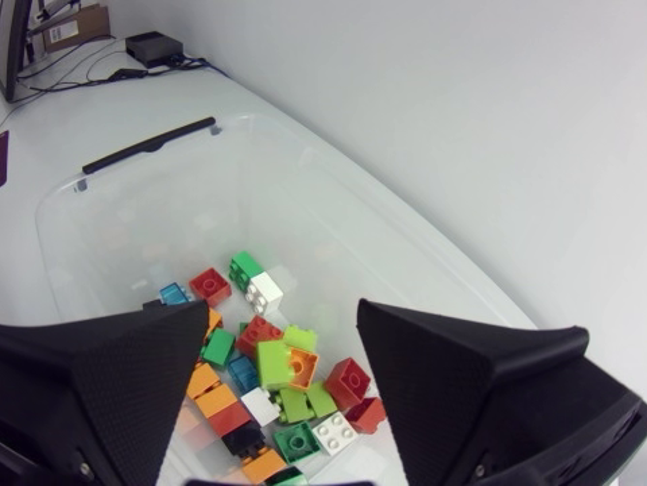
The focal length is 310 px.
distance from camera to point 375,354 (mm):
95
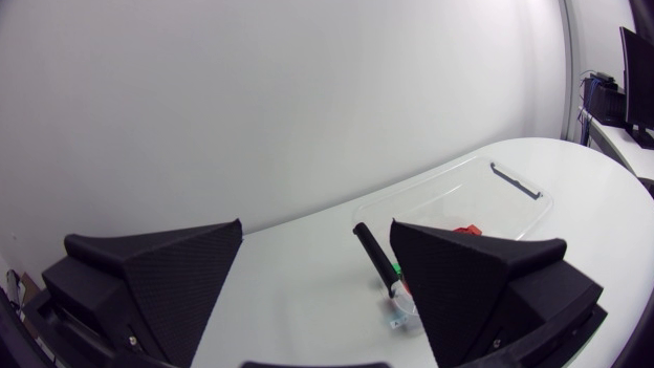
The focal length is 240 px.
distance from camera to point 203,74 (mm):
426
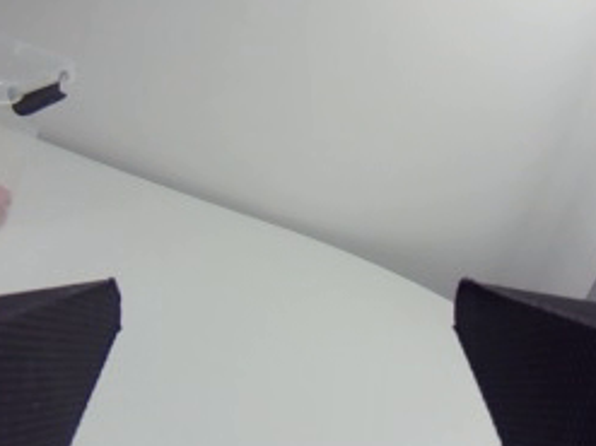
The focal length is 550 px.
distance from camera to point 215,295 (mm):
571
